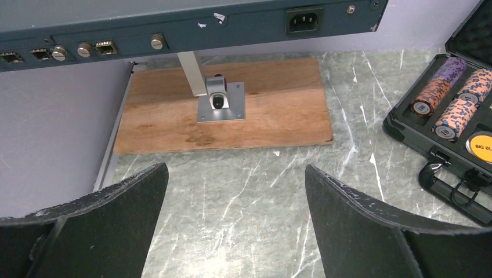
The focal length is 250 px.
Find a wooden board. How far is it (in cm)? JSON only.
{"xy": [286, 121], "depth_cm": 50.4}
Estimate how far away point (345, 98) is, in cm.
53.4
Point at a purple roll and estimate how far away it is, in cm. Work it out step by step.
Pixel: (449, 72)
Edge pixels: (443, 65), (459, 76)
Size in pixels = sqrt((459 - 443)^2 + (76 - 65)^2) = 19 px
True size ≈ 3.6 cm
Depth = focal length * true size / size in pixels = 250 * 3.6 / 19 = 47.4 cm
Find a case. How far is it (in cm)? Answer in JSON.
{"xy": [469, 46], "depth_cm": 48.8}
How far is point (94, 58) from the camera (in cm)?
23.8
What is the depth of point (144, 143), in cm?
50.9
